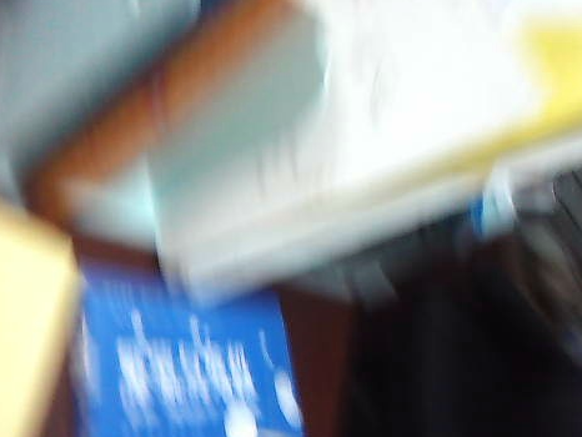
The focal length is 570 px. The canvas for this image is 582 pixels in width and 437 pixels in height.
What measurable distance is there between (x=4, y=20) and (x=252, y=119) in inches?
5.94

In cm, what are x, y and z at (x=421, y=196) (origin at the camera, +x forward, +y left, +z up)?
(32.6, -7.5, 1.3)

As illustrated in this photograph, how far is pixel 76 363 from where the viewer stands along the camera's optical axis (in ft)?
0.996

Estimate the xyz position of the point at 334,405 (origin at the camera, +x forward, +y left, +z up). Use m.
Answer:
(0.473, -0.036, -0.157)

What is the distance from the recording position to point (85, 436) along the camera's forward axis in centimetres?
28.7

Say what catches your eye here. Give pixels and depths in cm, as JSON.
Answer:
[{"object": "blue book", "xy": [181, 393], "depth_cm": 33.2}]

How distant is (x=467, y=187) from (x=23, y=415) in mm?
256

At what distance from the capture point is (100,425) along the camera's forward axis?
289mm

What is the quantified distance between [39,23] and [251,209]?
0.150 meters

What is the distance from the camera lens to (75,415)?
292mm

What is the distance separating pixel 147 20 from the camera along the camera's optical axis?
260 mm

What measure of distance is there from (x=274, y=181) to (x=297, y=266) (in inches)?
7.59

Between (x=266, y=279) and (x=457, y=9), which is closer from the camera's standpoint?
(x=457, y=9)

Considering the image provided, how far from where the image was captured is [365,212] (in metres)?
0.335

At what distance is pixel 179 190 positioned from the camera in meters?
0.377

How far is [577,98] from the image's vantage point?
11.43 inches
